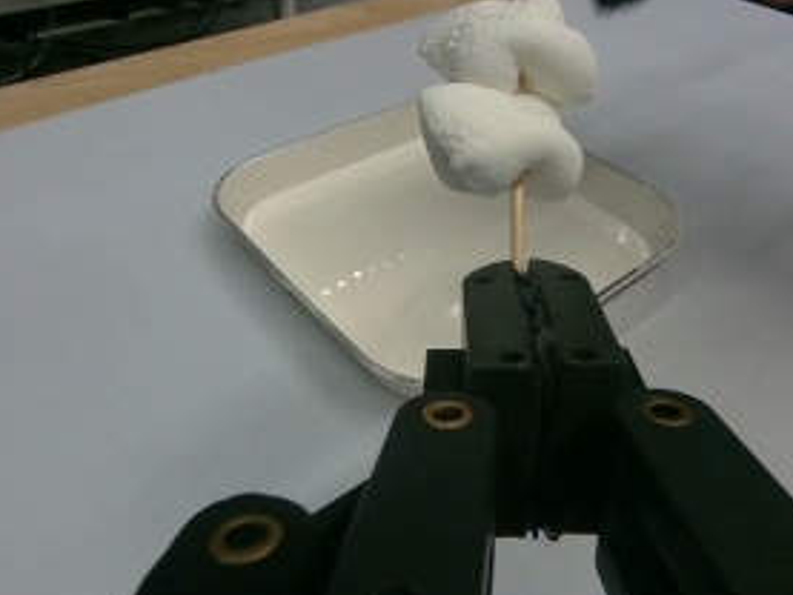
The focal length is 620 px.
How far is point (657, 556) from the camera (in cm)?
6.4
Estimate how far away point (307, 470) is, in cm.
18.4
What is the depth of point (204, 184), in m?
0.285
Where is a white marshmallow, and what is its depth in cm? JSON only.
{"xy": [496, 138], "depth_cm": 12.5}
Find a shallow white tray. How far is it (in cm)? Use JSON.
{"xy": [365, 235], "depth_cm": 26.2}
